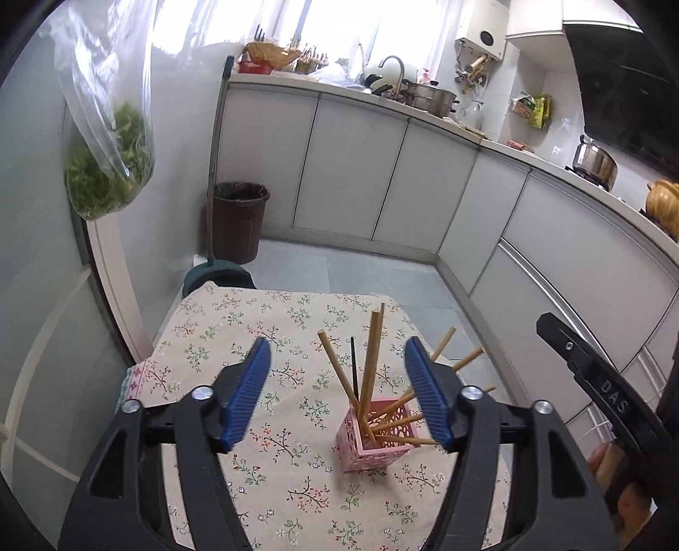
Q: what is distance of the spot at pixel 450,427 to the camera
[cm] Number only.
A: 6.7
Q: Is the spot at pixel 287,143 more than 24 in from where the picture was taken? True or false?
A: True.
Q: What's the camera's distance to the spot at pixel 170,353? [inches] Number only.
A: 14.5
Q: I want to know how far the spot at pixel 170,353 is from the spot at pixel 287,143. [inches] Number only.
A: 37.5
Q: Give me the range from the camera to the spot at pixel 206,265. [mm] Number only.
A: 851
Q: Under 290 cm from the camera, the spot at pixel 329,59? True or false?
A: True.
